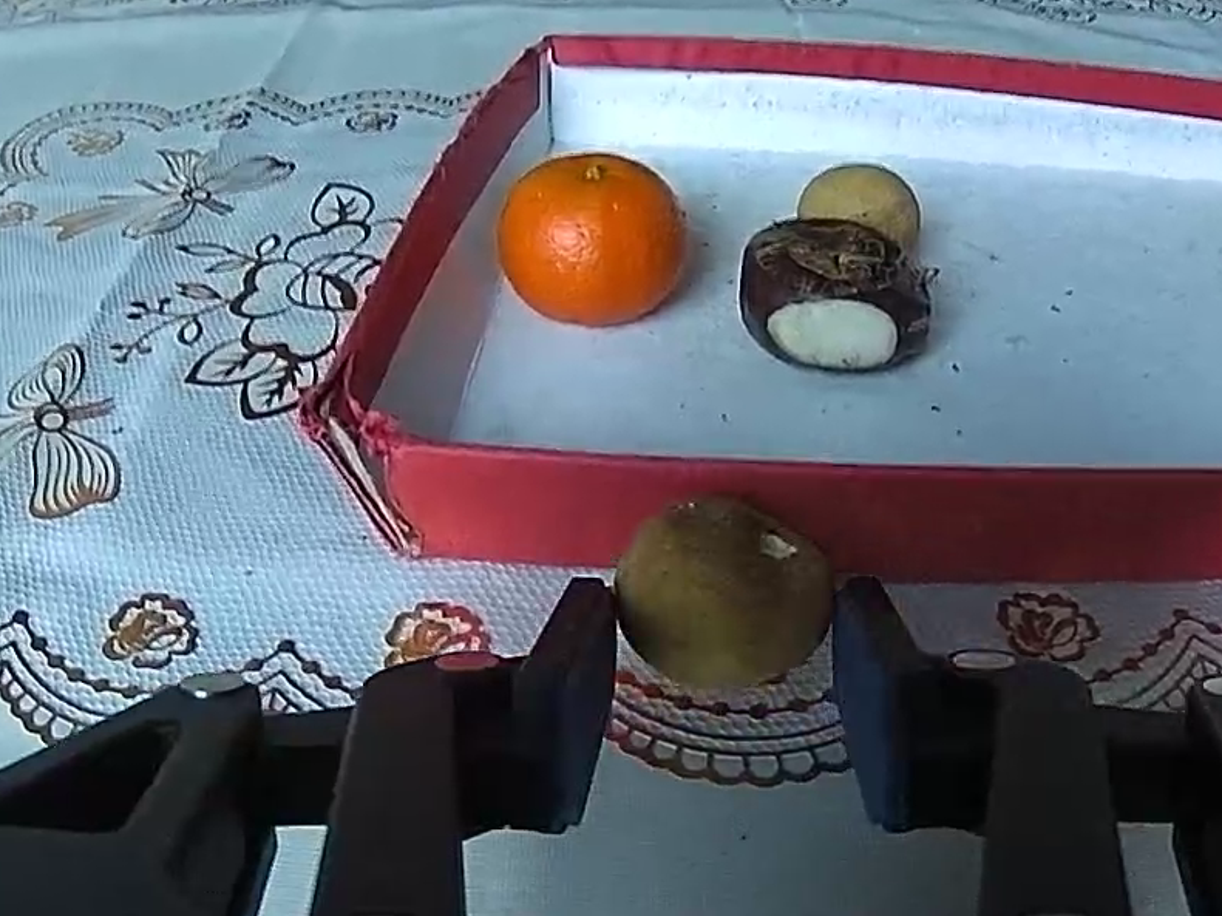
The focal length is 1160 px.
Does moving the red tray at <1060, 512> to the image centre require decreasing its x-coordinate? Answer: Yes
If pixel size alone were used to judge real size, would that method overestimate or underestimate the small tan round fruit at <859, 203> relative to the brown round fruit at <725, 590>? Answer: Underestimate
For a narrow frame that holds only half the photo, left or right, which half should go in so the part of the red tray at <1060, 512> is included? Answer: Right
